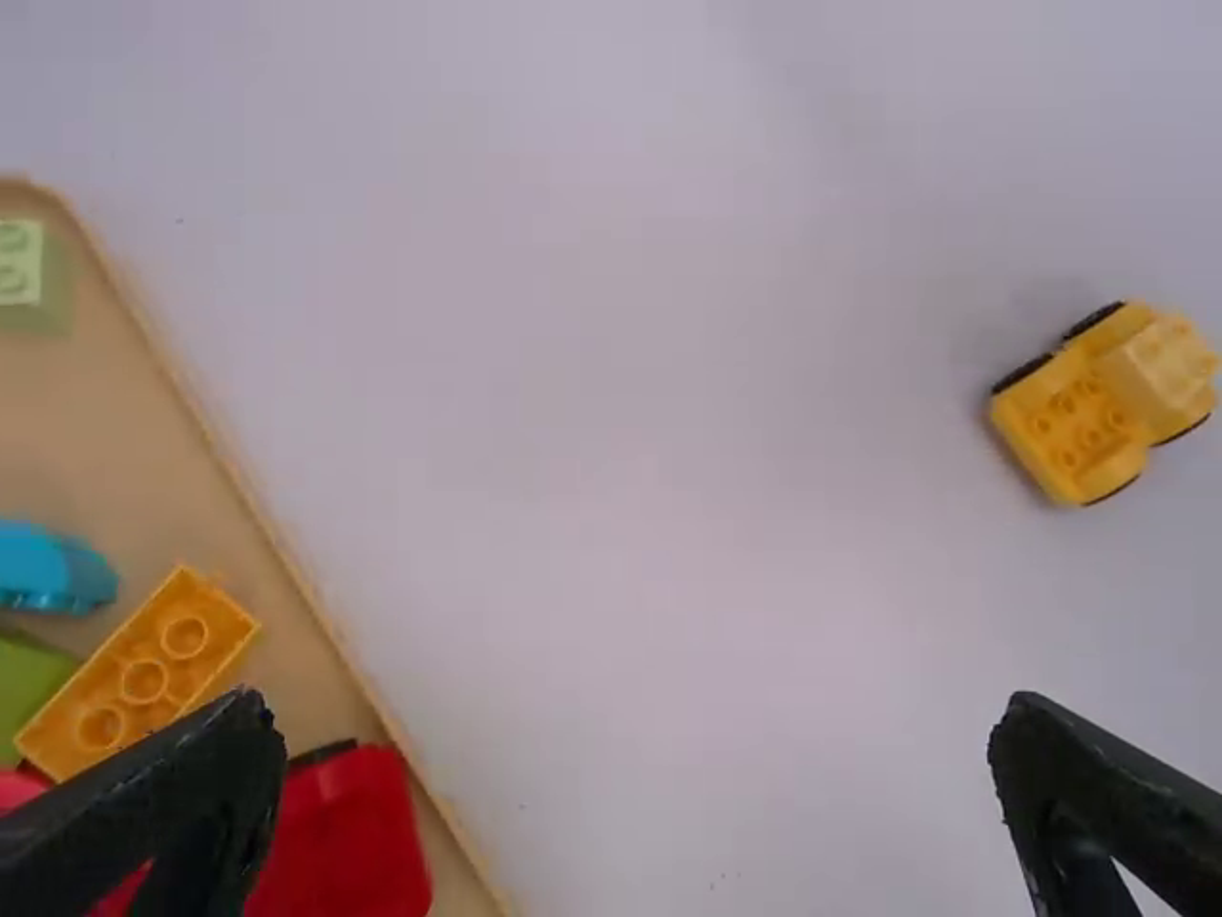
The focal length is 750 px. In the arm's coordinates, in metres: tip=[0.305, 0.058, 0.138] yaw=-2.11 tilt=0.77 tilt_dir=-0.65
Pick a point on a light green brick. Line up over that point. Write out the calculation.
Light green brick: at (29, 274)
Going straight down, the gripper lands at: (579, 714)
Gap right in the image ≈ -0.191 m
Gap up in the image ≈ 0.143 m
Image right, in the arm's axes = (cos(yaw), sin(yaw)) = (cos(-2.11), sin(-2.11)) = (-0.513, -0.858)
Image up, in the arm's axes = (-sin(yaw), cos(yaw)) = (0.858, -0.513)
Move = gap right × image right + gap up × image up = -0.191 × (-0.513, -0.858) + 0.143 × (0.858, -0.513) = (0.221, 0.091) m
Goal = tip + move = (0.305, 0.058) + (0.221, 0.091) = (0.526, 0.149) m
Distance to move = √(0.221² + 0.091²) = 0.239 m
Lined up already (within 0.02 m)? 0.239 ≥ 0.02, so no
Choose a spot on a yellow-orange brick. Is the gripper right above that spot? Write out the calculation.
Yellow-orange brick: at (138, 673)
Going straight down, the gripper lands at: (579, 714)
Gap right in the image ≈ -0.135 m
Gap up in the image ≈ 0.013 m
Image right, in the arm's axes = (cos(yaw), sin(yaw)) = (cos(-2.11), sin(-2.11)) = (-0.513, -0.858)
Image up, in the arm's axes = (-sin(yaw), cos(yaw)) = (0.858, -0.513)
Move = gap right × image right + gap up × image up = -0.135 × (-0.513, -0.858) + 0.013 × (0.858, -0.513) = (0.080, 0.109) m
Goal = tip + move = (0.305, 0.058) + (0.080, 0.109) = (0.385, 0.167) m
Distance to move = √(0.080² + 0.109²) = 0.135 m
Lined up (within 0.02 m)? 0.135 ≥ 0.02, so no
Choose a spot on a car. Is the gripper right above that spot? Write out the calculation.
Car: at (1072, 425)
Going straight down, the gripper lands at: (579, 714)
Gap right in the image ≈ 0.200 m
Gap up in the image ≈ 0.112 m
Image right, in the arm's axes = (cos(yaw), sin(yaw)) = (cos(-2.11), sin(-2.11)) = (-0.513, -0.858)
Image up, in the arm's axes = (-sin(yaw), cos(yaw)) = (0.858, -0.513)
Move = gap right × image right + gap up × image up = 0.200 × (-0.513, -0.858) + 0.112 × (0.858, -0.513) = (-0.007, -0.229) m
Goal = tip + move = (0.305, 0.058) + (-0.007, -0.229) = (0.298, -0.171) m
Distance to move = √((-0.007)² + (-0.229)²) = 0.229 m
Lined up (within 0.02 m)? 0.229 ≥ 0.02, so no
